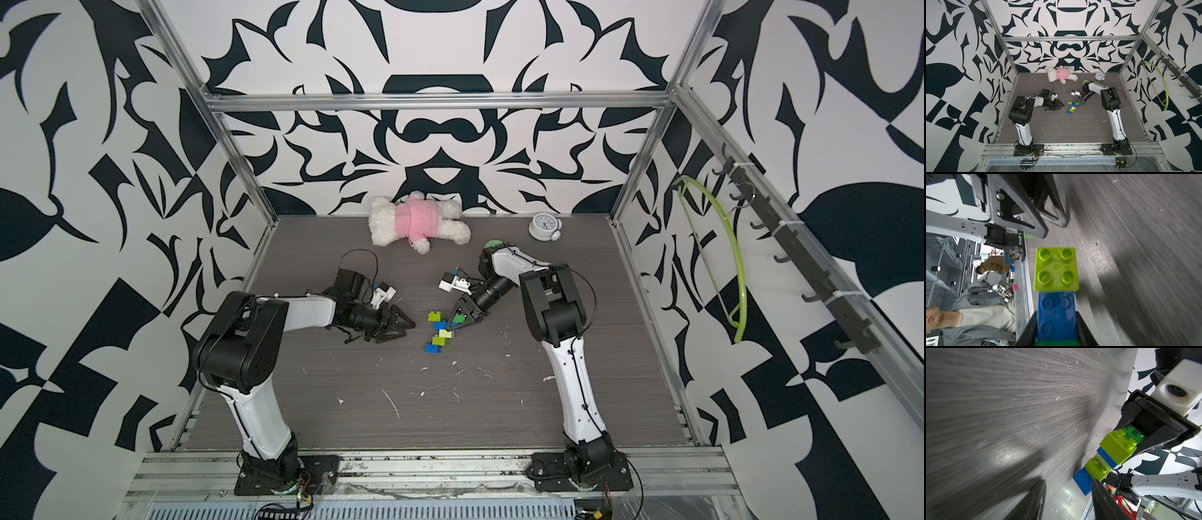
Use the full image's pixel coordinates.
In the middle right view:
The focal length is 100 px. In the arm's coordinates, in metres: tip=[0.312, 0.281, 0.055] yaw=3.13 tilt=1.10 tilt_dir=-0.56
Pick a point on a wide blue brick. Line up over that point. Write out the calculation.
Wide blue brick: at (1057, 310)
Going straight down, the gripper lands at: (1090, 306)
Offset right in the image ≈ 0.017 m (measured parallel to the ground, though from here the point appears left of the landing spot)
Offset up in the image ≈ 0.014 m (measured parallel to the ground, though from here the point appears below the landing spot)
Image right, in the arm's axes = (cos(yaw), sin(yaw)) = (cos(3.13), sin(3.13)) = (-1.000, 0.012)
Image up, in the arm's axes = (-sin(yaw), cos(yaw)) = (-0.012, -1.000)
Move = offset right × image right + offset up × image up = 0.017 × (-1.000, 0.012) + 0.014 × (-0.012, -1.000) = (-0.017, -0.014) m
New position = tip + move = (0.312, 0.281) + (-0.017, -0.014) = (0.295, 0.267) m
Length of the move = √((-0.017)² + (-0.014)²) = 0.022 m
Lined up already (within 0.02 m)? 0.022 ≥ 0.02, so no
